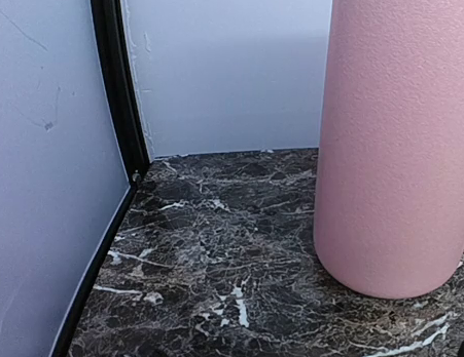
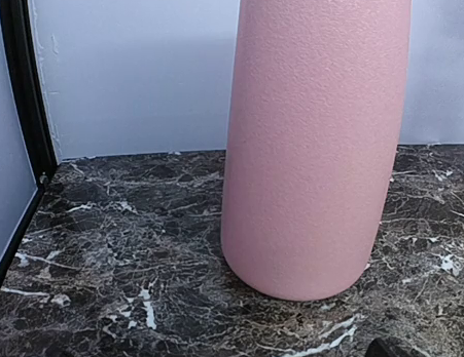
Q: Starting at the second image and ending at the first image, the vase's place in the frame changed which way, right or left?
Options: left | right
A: right
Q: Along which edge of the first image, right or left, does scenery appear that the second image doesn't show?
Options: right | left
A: left
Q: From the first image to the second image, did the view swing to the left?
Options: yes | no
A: no
